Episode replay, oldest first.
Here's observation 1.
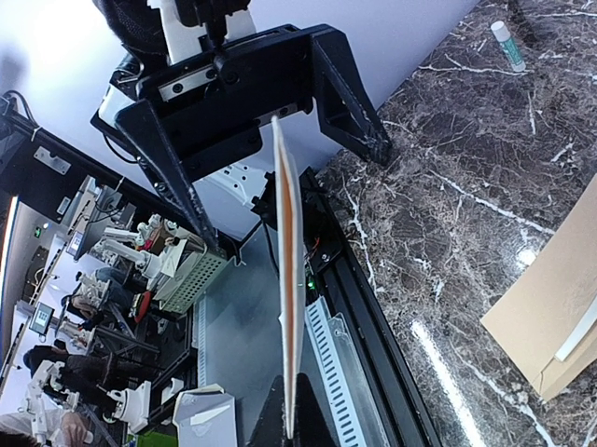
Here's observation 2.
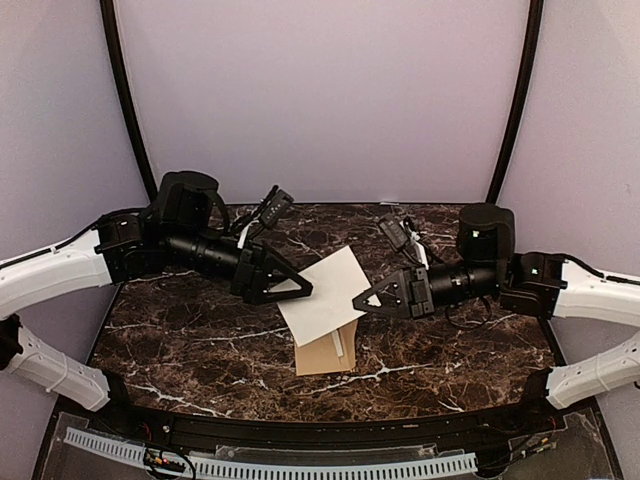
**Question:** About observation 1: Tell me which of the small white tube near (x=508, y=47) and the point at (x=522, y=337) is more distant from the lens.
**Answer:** the small white tube near (x=508, y=47)

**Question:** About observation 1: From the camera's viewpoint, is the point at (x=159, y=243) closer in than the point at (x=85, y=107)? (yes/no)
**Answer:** no

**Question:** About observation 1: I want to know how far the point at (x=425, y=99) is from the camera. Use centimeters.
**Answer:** 54.2cm

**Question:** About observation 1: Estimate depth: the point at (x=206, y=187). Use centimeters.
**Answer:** 75.8cm

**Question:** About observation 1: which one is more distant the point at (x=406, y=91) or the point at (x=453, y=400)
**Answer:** the point at (x=406, y=91)

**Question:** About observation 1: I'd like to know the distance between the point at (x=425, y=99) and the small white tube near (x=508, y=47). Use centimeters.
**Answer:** 20.5cm

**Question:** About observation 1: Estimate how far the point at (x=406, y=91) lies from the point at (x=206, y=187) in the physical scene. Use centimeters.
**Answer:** 51.0cm

